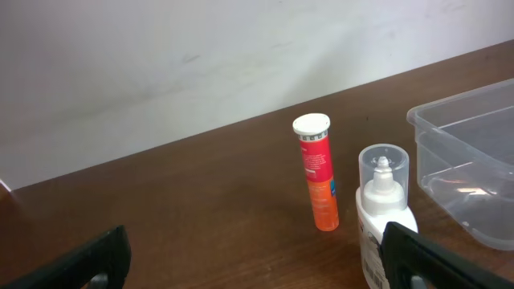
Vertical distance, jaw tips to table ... 17.6 cm
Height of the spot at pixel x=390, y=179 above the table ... 12.8 cm
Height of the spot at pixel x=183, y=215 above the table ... 0.0 cm
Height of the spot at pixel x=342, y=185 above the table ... 0.0 cm
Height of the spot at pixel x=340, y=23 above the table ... 15.3 cm
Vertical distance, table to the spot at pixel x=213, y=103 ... 6.4 cm
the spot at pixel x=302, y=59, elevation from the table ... 10.1 cm
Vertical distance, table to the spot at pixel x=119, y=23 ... 27.2 cm
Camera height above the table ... 25.1 cm
